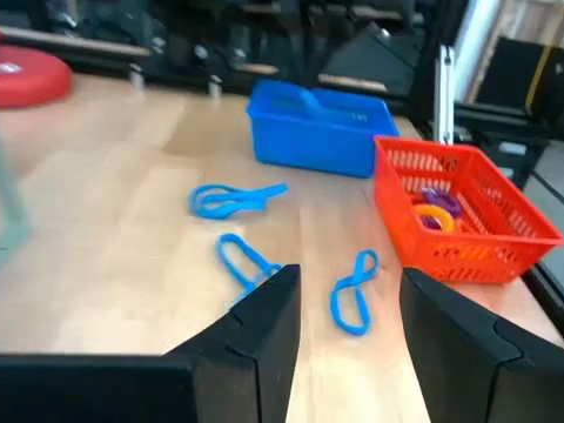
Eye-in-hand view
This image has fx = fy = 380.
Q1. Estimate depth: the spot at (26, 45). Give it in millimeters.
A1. 583

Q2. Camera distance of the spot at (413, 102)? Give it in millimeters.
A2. 573

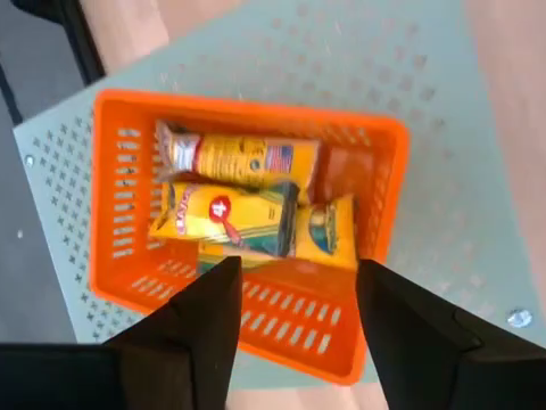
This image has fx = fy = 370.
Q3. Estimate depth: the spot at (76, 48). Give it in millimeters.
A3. 432

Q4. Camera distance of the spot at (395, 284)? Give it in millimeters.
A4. 87

